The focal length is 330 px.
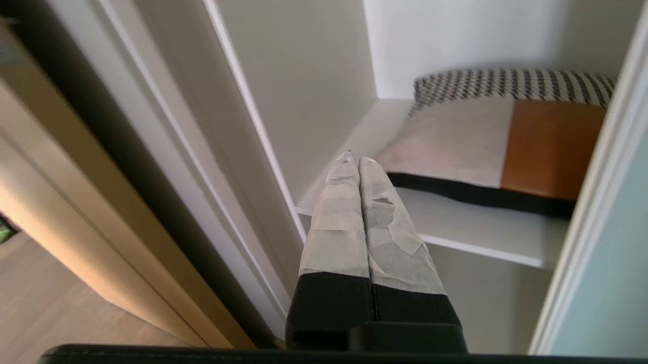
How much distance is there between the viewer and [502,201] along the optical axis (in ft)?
1.590

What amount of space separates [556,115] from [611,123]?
296 mm

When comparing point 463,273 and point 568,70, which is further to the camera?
point 463,273

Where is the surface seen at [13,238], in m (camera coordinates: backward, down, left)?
(-2.112, 0.363, 2.063)

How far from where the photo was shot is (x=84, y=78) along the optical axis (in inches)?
17.69

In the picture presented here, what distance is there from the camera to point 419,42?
0.768 m

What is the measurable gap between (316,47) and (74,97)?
40.2 cm

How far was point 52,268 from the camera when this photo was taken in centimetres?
176.4

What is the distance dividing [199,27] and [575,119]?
565 mm

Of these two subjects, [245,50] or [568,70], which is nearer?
[245,50]

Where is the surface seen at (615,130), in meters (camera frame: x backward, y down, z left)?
(-0.248, -0.041, -0.225)

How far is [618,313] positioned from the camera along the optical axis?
0.349 meters

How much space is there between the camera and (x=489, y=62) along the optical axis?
0.726 meters

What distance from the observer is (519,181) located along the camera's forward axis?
45.3cm

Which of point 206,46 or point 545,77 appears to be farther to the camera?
point 545,77

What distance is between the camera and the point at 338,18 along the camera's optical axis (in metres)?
0.653

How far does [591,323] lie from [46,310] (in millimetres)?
2045

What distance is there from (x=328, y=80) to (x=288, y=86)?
125mm

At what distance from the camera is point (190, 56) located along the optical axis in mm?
442

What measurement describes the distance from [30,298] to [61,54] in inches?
71.38

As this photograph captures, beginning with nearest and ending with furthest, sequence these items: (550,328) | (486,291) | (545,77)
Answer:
(550,328) < (545,77) < (486,291)

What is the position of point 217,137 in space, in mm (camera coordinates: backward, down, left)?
(-510, -73, 170)

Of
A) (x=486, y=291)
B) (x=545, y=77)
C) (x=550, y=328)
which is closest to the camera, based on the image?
(x=550, y=328)
